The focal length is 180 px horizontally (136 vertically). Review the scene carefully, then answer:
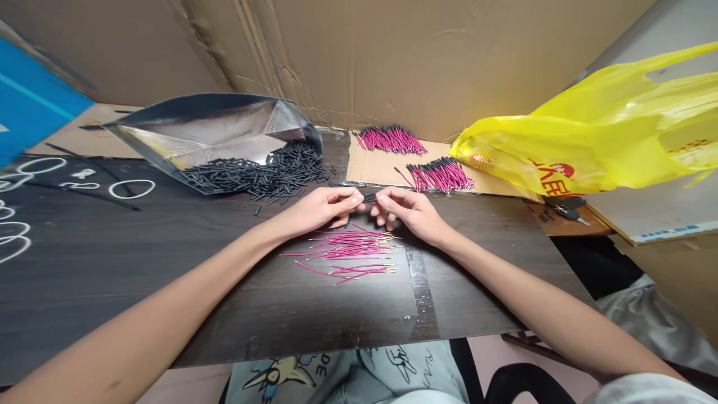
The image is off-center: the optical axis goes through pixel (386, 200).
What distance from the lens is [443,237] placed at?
22.9 cm

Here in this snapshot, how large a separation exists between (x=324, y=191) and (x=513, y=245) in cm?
32.5

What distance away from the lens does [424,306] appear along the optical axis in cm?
22.2

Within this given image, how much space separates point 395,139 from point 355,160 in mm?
117

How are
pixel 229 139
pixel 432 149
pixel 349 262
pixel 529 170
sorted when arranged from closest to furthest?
pixel 349 262 → pixel 229 139 → pixel 529 170 → pixel 432 149

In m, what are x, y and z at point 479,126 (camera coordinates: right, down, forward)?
(0.202, -0.215, 0.387)

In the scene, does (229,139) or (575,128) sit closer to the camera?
(575,128)

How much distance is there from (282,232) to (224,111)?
255mm

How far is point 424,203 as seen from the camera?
24.0 cm

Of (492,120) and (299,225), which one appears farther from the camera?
(492,120)

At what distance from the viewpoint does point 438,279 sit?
0.809 ft

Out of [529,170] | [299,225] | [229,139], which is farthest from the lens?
[529,170]

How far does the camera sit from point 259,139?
0.315 metres

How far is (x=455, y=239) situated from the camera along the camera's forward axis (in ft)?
0.750

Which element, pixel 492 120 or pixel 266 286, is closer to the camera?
pixel 266 286

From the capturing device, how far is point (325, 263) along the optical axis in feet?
0.770

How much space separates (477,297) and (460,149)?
1.281 ft

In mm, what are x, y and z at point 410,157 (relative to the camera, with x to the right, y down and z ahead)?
(54, -129, 402)

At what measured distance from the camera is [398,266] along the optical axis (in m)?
0.248

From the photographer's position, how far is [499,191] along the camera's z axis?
375 mm

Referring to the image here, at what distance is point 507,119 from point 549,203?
267mm

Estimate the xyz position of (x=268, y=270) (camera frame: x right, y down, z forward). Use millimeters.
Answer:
(-148, 116, 221)

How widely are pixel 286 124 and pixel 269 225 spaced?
0.255 metres
